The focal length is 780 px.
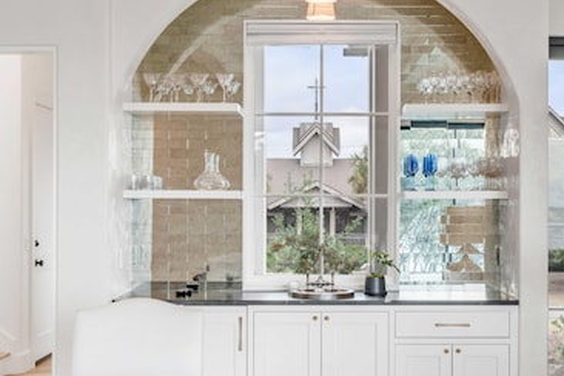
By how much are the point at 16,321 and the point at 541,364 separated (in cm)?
408

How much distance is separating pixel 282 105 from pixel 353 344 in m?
1.60

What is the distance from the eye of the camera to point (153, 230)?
4948 millimetres

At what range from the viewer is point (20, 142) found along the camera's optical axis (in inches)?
251

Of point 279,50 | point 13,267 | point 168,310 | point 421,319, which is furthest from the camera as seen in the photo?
point 13,267

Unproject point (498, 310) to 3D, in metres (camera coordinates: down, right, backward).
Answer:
(0.67, 1.18, -4.20)

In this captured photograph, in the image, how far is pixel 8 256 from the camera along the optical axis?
631 centimetres

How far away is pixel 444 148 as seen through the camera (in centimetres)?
484

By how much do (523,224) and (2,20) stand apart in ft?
9.98

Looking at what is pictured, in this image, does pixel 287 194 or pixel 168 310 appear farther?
pixel 287 194

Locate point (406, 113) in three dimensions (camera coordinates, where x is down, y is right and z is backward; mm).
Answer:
(-440, 732, -4580)

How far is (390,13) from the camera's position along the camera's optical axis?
4.88 metres

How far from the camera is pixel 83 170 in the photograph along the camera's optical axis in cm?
428

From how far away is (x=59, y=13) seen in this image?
4306 millimetres

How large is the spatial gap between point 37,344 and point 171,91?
3.11 metres

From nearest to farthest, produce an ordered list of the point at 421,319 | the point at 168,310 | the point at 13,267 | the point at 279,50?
1. the point at 168,310
2. the point at 421,319
3. the point at 279,50
4. the point at 13,267

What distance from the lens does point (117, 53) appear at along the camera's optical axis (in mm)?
4346

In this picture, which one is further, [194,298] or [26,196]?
[26,196]

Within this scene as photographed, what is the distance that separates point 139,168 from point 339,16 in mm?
1566

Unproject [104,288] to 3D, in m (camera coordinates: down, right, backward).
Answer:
(0.55, -0.96, -4.27)

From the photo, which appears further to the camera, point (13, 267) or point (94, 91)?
point (13, 267)

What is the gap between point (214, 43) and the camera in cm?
494

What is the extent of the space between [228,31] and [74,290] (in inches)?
72.9
